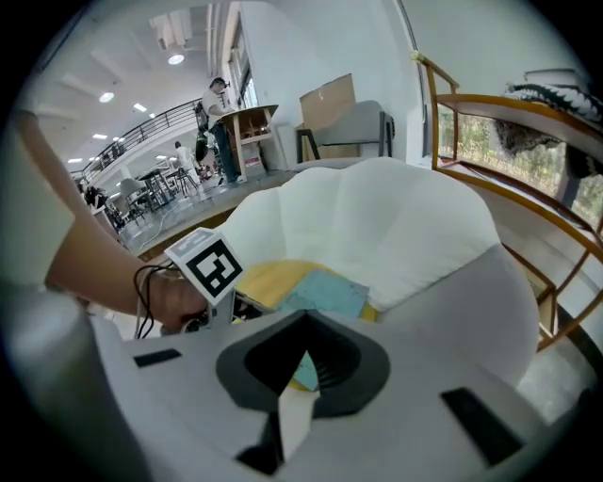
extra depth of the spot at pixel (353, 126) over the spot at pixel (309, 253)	223mm
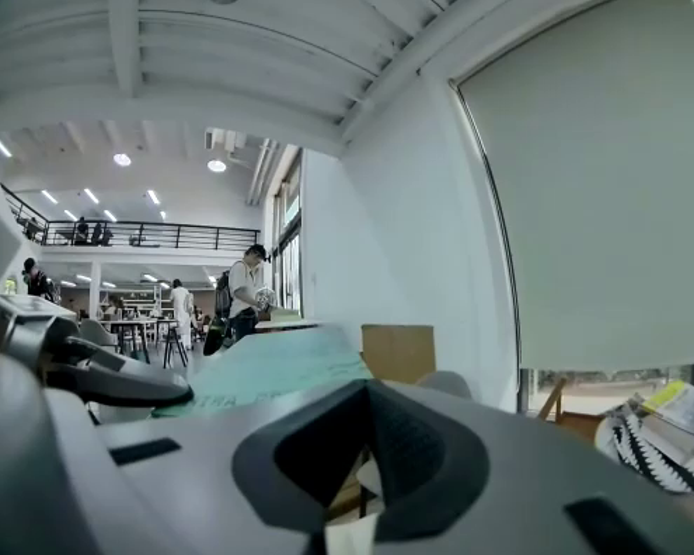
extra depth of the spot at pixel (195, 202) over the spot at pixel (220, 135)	1471mm
